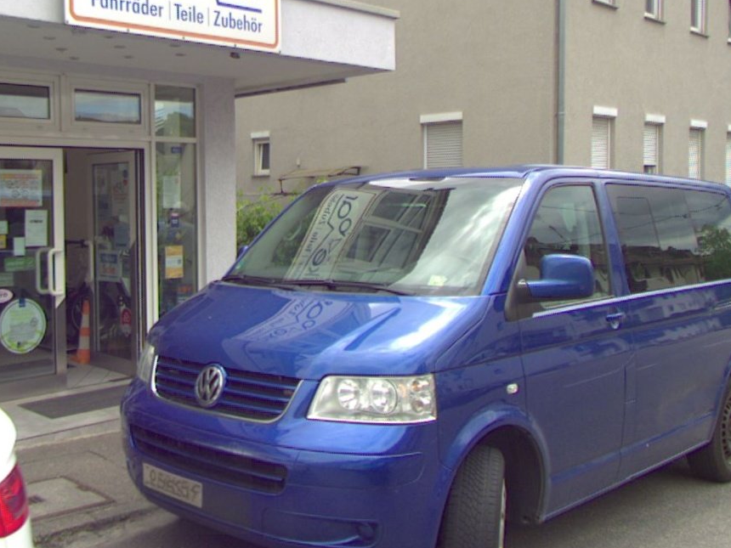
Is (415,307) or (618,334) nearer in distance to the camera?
(415,307)

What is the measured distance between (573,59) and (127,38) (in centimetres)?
859

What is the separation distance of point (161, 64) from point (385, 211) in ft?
9.76

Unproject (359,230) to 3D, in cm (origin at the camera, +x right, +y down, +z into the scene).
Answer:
(-6, -28, 571)

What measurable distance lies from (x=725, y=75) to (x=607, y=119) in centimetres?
520

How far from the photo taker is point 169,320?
4.18 metres

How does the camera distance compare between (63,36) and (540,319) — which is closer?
(540,319)

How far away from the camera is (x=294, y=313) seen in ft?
12.5

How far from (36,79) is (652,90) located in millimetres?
11482

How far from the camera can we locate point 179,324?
400cm

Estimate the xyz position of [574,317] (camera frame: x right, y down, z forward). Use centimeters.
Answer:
(94, 19, 425)

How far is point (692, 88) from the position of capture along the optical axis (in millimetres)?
16613

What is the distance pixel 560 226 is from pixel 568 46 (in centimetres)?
856

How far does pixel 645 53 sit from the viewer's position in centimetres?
1512

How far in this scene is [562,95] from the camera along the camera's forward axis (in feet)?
42.3

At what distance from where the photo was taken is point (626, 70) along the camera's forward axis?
14.5 m

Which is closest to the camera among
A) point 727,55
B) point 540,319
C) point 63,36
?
point 540,319

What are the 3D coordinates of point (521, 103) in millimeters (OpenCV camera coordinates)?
(2223, -2447, 13127)

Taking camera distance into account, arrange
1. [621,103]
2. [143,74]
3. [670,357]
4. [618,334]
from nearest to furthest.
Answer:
1. [618,334]
2. [670,357]
3. [143,74]
4. [621,103]

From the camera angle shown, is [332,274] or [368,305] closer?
[368,305]

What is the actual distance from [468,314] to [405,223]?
221 cm

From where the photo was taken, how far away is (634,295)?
4786 mm

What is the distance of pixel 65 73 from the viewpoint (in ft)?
22.6
